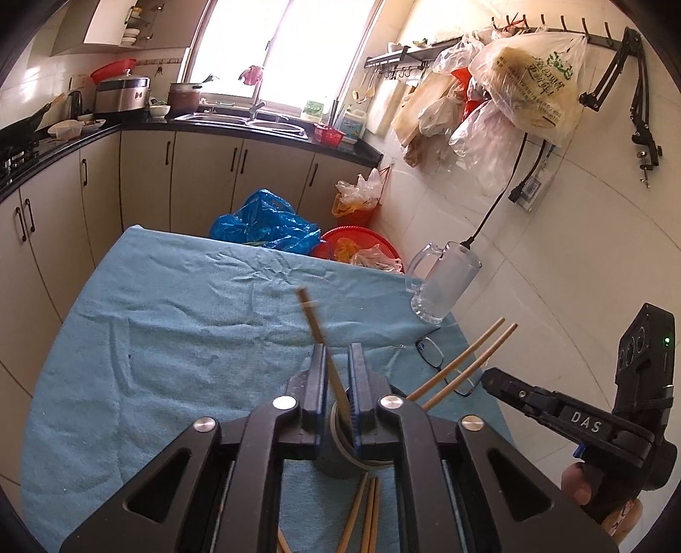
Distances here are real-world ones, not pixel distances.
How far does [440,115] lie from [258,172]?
2.951 feet

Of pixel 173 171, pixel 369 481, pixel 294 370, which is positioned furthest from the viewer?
pixel 173 171

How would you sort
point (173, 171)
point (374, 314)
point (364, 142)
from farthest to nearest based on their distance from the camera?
1. point (364, 142)
2. point (173, 171)
3. point (374, 314)

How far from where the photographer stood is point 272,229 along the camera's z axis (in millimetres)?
755

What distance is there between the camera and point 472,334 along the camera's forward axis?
24.61 inches

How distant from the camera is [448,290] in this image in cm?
46.1

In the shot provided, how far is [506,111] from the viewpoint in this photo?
0.403m

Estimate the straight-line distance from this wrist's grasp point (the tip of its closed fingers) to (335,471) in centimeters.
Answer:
17.5

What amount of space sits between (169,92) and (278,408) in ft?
5.971

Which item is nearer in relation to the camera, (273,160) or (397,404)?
(397,404)

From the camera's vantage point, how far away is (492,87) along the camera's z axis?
0.373 m

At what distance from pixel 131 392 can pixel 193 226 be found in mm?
1324

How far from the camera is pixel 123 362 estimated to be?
22.3 centimetres

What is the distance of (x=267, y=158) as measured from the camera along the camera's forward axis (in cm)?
116.2

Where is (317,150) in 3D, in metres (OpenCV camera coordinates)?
(-0.106, -0.669, 1.194)

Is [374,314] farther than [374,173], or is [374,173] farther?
[374,173]

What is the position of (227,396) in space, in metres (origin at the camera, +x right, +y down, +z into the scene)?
(-0.126, 0.128, 0.258)

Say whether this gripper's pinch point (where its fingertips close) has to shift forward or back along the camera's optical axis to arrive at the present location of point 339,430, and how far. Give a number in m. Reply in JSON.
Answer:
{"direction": "forward", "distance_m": 0.054}

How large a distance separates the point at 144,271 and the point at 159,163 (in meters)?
1.101

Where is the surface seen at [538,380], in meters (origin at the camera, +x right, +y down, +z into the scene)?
(0.430, 0.209, 0.415)

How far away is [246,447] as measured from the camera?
2.08 inches

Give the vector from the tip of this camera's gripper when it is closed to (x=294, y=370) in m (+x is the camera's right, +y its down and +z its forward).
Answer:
(-0.056, 0.076, 0.189)

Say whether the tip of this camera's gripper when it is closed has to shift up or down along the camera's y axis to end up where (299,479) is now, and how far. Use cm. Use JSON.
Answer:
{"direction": "down", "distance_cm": 16.8}

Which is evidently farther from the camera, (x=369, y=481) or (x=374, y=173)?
(x=374, y=173)

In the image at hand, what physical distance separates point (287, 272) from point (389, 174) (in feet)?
3.047

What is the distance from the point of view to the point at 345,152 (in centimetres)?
123.5

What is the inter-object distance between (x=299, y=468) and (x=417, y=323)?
341 millimetres
